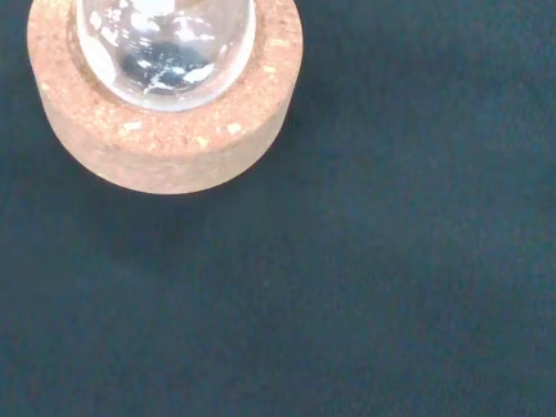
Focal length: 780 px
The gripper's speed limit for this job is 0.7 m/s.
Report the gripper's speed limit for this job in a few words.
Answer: 0.7 m/s
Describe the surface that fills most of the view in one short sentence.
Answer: It is a plain, dark blue-grey surface.
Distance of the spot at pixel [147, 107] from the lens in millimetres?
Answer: Depth: 212 mm.
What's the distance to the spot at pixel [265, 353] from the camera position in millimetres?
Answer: That's 223 mm.
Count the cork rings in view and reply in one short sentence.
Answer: There is one cork ring.
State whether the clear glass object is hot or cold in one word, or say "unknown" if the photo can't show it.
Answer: Unknown
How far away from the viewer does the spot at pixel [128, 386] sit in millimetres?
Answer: The spot at pixel [128, 386] sits about 214 mm away.
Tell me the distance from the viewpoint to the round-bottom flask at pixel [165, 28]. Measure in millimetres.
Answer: The camera is 202 mm from the round-bottom flask at pixel [165, 28].
